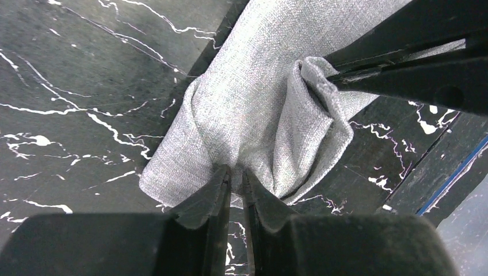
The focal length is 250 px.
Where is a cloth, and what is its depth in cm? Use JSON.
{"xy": [265, 126], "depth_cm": 15.2}
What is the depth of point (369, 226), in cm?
3.3
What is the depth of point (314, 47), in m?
0.14
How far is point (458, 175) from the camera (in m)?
0.28
